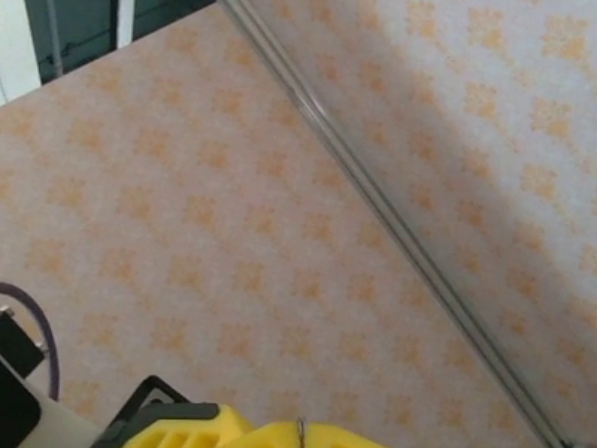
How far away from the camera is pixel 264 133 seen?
0.946 metres

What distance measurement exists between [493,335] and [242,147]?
0.511 meters

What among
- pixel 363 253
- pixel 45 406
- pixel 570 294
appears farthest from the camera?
pixel 363 253

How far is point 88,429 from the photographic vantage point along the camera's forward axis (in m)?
0.198

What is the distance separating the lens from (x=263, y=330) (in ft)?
2.830

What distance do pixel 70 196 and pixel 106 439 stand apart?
0.695 metres

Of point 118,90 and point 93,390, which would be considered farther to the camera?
point 118,90

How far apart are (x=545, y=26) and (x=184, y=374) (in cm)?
62.2

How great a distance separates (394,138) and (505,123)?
0.204 meters

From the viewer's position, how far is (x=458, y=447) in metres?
0.911

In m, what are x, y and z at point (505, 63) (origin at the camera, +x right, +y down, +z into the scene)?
(0.233, -0.181, 0.654)

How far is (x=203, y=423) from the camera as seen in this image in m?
0.169

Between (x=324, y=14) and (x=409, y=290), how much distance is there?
45.0cm

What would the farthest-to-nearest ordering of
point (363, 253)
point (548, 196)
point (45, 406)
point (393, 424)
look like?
point (363, 253), point (393, 424), point (548, 196), point (45, 406)

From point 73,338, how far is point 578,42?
698mm

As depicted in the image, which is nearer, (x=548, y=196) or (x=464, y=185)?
(x=548, y=196)

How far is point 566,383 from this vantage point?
34.42 inches

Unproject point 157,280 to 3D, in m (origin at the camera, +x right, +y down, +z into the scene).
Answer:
(-0.201, 0.080, 0.834)

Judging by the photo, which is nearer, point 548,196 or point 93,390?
point 548,196

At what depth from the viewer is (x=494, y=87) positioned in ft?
2.242

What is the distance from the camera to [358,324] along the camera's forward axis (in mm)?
912

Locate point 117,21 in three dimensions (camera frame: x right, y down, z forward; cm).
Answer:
(-90.0, -100.3, 291.3)

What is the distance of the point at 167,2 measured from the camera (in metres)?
3.565
